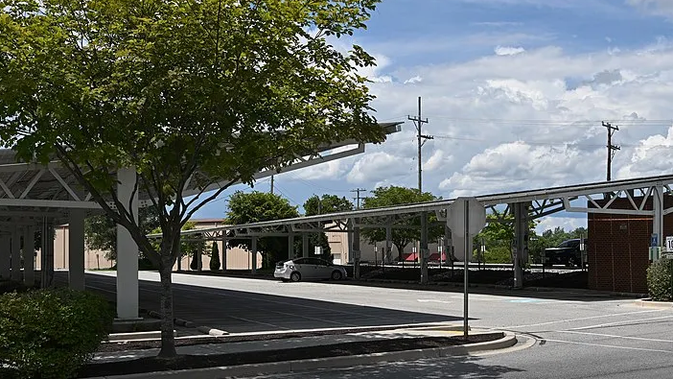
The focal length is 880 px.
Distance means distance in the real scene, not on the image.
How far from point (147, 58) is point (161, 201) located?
221 cm

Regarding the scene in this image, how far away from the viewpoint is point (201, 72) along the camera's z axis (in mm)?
11473

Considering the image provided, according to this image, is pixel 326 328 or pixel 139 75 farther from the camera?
pixel 326 328

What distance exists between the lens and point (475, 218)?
586 inches

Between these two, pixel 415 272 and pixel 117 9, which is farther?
pixel 415 272

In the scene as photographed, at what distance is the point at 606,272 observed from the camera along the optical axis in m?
30.2

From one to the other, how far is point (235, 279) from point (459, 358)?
3851 cm

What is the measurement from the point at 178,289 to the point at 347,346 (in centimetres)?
2462

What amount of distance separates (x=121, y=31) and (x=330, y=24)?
9.05ft

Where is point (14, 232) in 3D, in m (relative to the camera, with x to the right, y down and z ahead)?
(-14.96, 2.01, 41.82)

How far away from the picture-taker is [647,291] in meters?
29.0

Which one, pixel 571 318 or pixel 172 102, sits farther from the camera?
pixel 571 318

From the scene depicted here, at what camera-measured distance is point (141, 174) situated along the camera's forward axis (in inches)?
499

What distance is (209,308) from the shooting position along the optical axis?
25110mm

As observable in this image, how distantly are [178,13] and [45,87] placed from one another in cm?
191

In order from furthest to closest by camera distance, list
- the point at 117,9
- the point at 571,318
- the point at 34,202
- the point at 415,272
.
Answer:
the point at 415,272
the point at 571,318
the point at 34,202
the point at 117,9

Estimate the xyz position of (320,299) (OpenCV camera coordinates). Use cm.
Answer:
(-52, 365, 2925)

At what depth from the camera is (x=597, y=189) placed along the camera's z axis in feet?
95.1

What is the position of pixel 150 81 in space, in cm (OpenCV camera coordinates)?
(-235, -137, 1128)

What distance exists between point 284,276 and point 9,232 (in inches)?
544

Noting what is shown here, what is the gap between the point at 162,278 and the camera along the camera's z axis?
42.0 ft

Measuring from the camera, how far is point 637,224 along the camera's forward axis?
2948 cm

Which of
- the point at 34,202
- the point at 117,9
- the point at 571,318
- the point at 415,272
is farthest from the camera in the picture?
the point at 415,272
